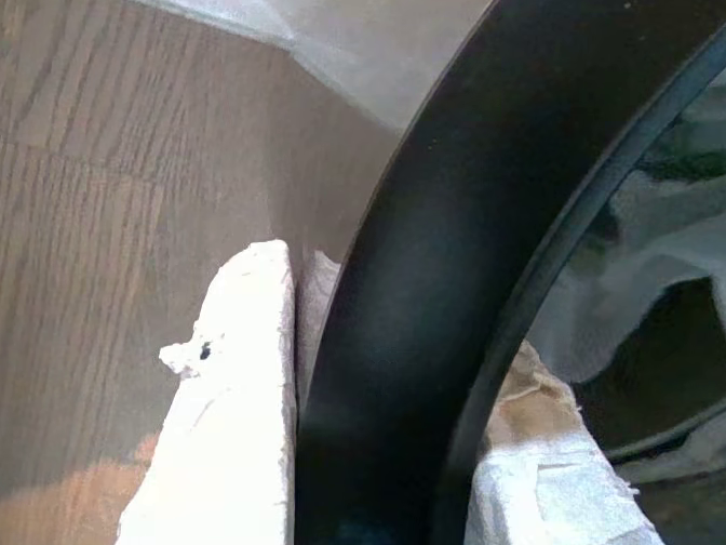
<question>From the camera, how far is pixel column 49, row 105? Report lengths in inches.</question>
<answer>21.1 inches.</answer>
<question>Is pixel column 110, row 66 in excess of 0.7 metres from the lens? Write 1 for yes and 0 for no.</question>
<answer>0</answer>
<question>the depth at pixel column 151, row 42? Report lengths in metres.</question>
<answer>0.531 metres.</answer>
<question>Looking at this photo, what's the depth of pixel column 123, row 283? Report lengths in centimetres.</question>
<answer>59.1 centimetres.</answer>
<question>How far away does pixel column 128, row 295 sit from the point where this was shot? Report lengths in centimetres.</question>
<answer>59.6 centimetres.</answer>
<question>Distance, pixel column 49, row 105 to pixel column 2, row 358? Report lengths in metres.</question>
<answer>0.234 metres.</answer>
